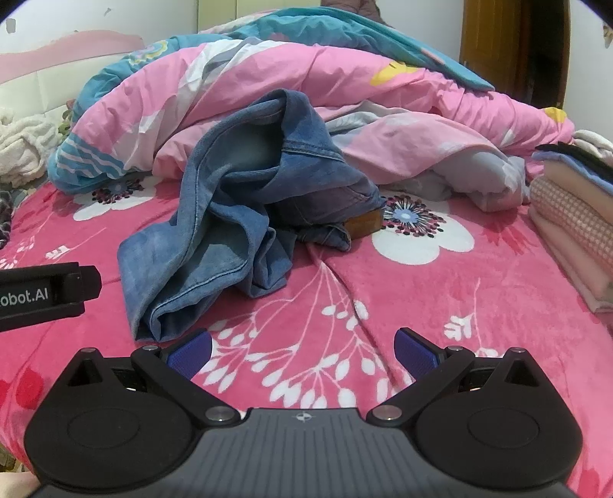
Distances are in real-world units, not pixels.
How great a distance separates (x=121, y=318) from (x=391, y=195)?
1.460 ft

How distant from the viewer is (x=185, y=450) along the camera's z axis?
43mm

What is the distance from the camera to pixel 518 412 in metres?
0.046

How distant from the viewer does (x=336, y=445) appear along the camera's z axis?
0.047 meters

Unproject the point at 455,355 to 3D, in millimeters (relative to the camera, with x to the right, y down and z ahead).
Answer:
(48, 28, 79)

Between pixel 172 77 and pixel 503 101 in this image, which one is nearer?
pixel 172 77

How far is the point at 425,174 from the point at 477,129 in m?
0.178

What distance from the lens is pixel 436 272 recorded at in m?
0.340

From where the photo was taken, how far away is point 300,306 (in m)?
0.294

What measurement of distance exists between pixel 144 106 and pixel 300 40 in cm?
36.0

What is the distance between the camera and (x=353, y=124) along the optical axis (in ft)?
1.485

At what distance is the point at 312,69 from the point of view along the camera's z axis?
0.415 metres

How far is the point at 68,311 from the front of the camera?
96mm

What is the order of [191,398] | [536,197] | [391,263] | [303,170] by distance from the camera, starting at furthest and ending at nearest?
[536,197] → [391,263] → [303,170] → [191,398]

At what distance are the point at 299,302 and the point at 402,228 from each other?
216mm

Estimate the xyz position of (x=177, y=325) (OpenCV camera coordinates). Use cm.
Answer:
(-11.7, 5.5, 24.5)

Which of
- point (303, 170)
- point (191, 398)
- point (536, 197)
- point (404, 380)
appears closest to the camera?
point (191, 398)

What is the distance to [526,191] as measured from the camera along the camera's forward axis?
479mm

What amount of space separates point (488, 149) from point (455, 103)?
150mm

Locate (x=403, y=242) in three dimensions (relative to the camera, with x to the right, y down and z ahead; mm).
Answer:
(139, -32, 390)

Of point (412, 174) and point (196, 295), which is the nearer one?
point (196, 295)

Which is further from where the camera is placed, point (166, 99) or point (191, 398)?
point (166, 99)

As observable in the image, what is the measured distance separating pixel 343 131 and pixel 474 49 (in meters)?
2.017
